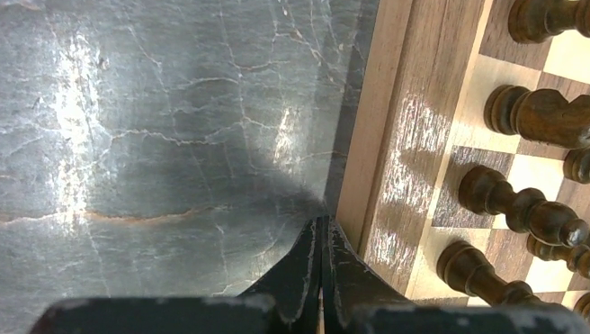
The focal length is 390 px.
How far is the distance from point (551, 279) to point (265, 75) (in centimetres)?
15.5

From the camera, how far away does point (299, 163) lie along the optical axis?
0.469 ft

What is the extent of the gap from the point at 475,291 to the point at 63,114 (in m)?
0.146

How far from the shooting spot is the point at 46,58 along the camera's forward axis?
0.113 m

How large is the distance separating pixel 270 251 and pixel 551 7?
0.125 m

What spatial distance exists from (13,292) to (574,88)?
0.204 m

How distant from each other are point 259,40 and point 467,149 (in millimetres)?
79

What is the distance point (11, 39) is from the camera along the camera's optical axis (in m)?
0.110

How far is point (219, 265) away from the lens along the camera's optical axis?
0.475 feet

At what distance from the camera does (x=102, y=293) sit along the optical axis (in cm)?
13.5

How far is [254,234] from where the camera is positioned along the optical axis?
14.5 centimetres

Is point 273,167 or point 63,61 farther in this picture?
point 273,167

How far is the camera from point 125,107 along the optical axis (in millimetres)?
122

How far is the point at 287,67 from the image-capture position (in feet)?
0.433

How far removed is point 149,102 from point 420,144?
0.086 meters

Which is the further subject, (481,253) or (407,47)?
(481,253)

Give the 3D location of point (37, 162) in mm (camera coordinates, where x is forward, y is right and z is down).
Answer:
(119, -75, -1)

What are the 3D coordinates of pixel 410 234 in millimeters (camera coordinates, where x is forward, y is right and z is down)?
(136, 42, 24)

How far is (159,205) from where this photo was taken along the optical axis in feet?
0.435

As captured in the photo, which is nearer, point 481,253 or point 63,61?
point 63,61

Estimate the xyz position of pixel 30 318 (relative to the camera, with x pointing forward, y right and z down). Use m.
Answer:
(0.131, -0.085, 0.049)
